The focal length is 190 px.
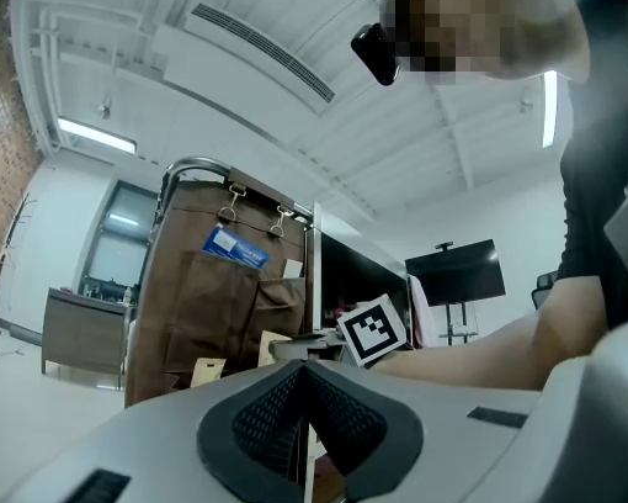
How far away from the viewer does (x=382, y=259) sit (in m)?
0.73

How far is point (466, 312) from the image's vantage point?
8.303 feet

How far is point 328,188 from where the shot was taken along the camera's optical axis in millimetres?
3002

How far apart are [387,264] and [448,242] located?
10.025 ft

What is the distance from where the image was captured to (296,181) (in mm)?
2803

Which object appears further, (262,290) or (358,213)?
(358,213)

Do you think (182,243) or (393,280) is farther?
(393,280)

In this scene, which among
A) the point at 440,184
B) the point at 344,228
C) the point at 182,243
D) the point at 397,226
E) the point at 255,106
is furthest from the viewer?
the point at 397,226

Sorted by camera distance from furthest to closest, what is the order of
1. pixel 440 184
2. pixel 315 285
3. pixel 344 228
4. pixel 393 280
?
1. pixel 440 184
2. pixel 393 280
3. pixel 344 228
4. pixel 315 285

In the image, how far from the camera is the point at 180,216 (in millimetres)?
274

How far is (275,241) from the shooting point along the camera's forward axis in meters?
0.38

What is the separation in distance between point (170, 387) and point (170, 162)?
9.921 ft

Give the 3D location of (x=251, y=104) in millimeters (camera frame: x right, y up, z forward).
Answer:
(-587, 1453, 1524)

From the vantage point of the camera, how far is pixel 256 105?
154.1 cm

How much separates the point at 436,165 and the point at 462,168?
1.573ft

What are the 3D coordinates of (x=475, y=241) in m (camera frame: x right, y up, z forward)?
(2.799, 0.233, 2.663)

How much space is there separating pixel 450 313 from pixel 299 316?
11.341ft

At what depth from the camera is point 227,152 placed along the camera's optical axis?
214.0 cm

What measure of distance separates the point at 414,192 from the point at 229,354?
379.9cm

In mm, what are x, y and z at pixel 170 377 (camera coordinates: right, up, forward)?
(-206, -178, 189)

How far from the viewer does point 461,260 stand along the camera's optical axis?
8.603 ft

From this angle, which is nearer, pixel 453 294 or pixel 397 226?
pixel 453 294

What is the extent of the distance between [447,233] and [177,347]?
391.5cm
